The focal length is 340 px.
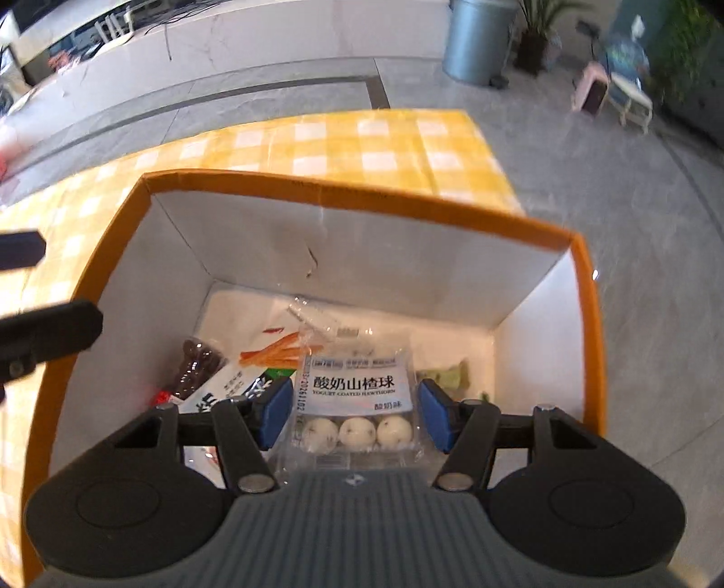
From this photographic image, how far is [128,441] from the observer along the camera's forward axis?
2.57 inches

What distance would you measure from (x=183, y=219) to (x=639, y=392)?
97.1 centimetres

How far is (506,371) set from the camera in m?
0.20

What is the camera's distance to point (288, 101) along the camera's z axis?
1012 mm

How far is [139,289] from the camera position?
0.17 m

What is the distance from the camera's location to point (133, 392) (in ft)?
0.50

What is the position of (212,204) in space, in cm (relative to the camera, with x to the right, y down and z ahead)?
(-7.9, -5.6, 17.0)

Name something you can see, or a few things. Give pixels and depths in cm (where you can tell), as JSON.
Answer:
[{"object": "orange box", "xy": [362, 217], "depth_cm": 16.3}, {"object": "clear packet", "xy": [354, 397]}]

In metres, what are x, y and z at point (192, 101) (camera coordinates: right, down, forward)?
(-0.655, -0.812, 1.051)

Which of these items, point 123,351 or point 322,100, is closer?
point 123,351

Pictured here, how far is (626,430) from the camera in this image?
58.5 cm

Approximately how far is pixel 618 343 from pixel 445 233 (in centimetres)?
81.3

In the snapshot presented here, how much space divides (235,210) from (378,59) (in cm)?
138.8

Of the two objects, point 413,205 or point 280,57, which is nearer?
point 413,205

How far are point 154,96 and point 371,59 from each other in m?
0.98

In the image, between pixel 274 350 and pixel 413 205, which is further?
pixel 274 350

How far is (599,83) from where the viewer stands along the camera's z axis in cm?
89.1

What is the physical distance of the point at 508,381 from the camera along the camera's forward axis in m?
0.19
